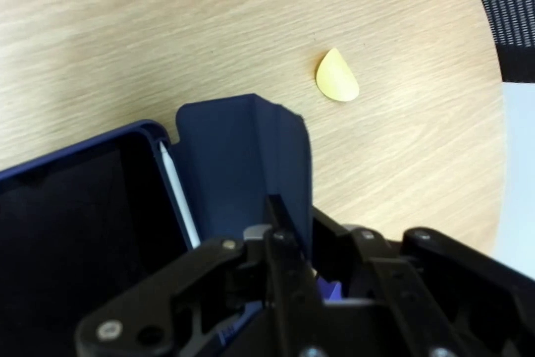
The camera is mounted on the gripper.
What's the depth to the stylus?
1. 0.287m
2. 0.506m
1.
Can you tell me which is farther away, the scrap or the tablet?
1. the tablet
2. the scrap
2.
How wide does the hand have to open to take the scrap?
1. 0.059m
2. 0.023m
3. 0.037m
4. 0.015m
3.
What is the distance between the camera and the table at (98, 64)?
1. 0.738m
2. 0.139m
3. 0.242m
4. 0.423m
3.
